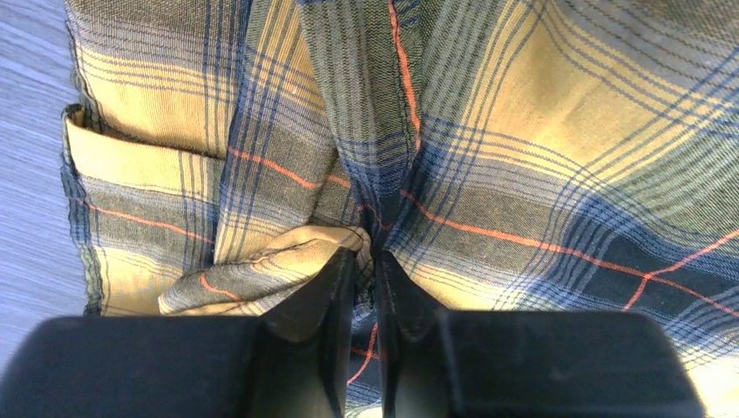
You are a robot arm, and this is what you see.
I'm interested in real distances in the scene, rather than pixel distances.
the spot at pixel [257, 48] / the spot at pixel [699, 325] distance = 19.6 cm
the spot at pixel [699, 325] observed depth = 15.0 cm
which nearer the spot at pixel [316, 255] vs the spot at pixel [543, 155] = The spot at pixel [543, 155]
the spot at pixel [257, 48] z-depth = 11.2 cm
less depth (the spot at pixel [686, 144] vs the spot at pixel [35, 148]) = The spot at pixel [686, 144]
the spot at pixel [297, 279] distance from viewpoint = 15.3 cm
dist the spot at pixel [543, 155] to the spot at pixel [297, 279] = 10.2 cm
